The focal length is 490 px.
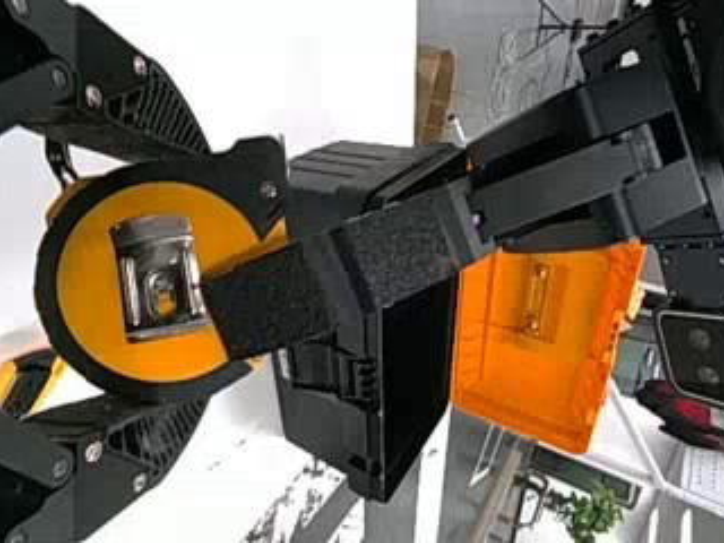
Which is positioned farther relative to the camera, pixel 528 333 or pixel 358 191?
pixel 528 333

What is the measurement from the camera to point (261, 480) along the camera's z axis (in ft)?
1.904

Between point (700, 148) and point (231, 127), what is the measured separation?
1.105ft

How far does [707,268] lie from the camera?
0.208 meters

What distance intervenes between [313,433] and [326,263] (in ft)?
1.488

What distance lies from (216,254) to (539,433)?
1.879 feet

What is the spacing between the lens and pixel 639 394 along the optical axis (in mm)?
1104

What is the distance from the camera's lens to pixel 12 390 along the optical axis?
293 mm

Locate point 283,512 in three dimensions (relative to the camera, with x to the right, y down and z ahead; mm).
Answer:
(-345, 1069, 2183)

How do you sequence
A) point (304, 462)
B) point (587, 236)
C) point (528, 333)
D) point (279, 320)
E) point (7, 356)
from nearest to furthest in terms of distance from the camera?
point (279, 320)
point (587, 236)
point (7, 356)
point (528, 333)
point (304, 462)

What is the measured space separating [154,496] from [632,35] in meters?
0.484

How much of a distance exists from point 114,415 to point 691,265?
9.15 inches

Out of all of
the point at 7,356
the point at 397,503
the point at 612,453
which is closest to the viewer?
the point at 7,356

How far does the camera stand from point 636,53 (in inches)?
7.53

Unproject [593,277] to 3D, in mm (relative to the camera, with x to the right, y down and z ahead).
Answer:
(242, 6, 506)

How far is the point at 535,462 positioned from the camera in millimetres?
9610

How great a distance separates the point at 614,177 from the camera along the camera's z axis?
152mm

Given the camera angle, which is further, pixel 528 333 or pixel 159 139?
pixel 528 333

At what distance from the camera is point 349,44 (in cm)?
52.0

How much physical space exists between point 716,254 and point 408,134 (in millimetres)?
520

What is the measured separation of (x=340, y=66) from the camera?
1.697 ft

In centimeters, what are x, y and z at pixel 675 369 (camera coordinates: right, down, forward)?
(15.4, 4.8, 23.6)

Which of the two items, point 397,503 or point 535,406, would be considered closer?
point 535,406
